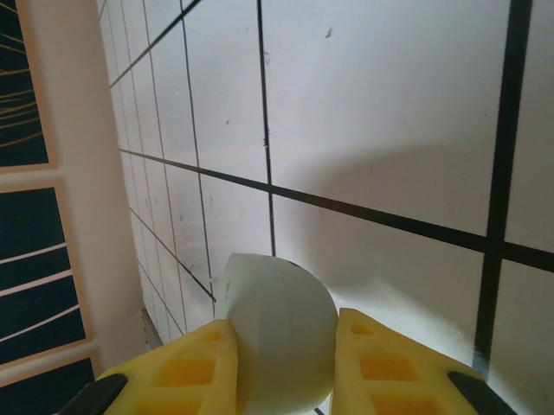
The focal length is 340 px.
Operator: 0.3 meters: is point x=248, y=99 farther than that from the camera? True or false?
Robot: False
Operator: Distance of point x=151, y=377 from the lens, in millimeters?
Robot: About 62 millimeters
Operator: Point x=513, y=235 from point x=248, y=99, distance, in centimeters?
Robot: About 12.5 centimeters
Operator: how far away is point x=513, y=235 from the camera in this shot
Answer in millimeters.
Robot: About 72 millimeters
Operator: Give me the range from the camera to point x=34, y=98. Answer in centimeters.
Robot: About 57.0 centimeters
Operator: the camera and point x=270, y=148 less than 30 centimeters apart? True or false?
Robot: True
